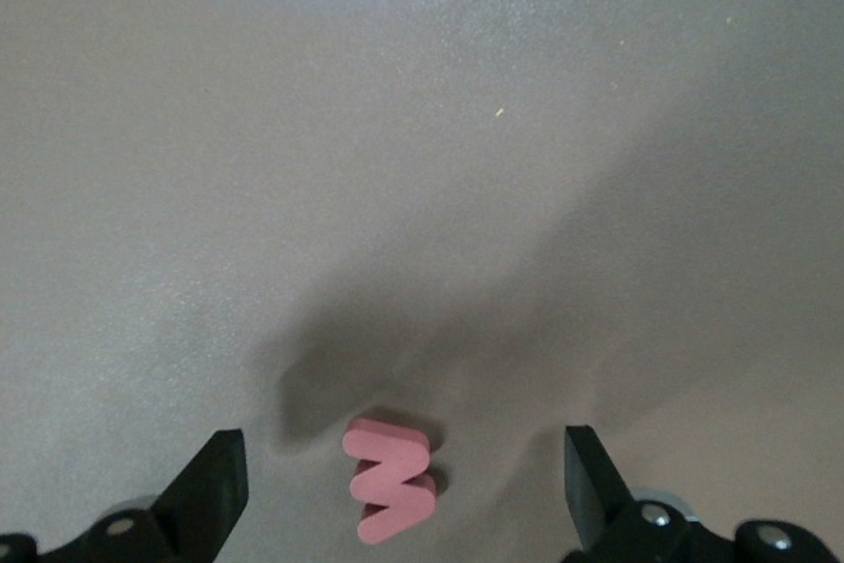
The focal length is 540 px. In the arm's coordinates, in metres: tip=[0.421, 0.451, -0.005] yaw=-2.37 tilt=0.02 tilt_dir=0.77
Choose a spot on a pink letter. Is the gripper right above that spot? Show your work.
Pink letter: pixel (396, 479)
Spot straight below the gripper: (406, 435)
Gap right in the picture ≈ -0.003 m
Gap up in the picture ≈ -0.010 m
Picture right, in the arm's axes = (cos(yaw), sin(yaw)) = (cos(-2.37), sin(-2.37)) = (-0.717, -0.697)
Picture up, in the arm's axes = (-sin(yaw), cos(yaw)) = (0.697, -0.717)
Move = gap right · picture right + gap up · picture up = -0.003 · (-0.717, -0.697) + (-0.010) · (0.697, -0.717) = (-0.005, 0.009) m
New position = tip + move = (0.421, 0.451) + (-0.005, 0.009) = (0.416, 0.460) m
Distance to move = √((-0.005)² + 0.009²) = 0.010 m
Lined up (within 0.02 m)? 0.010 < 0.02, so yes
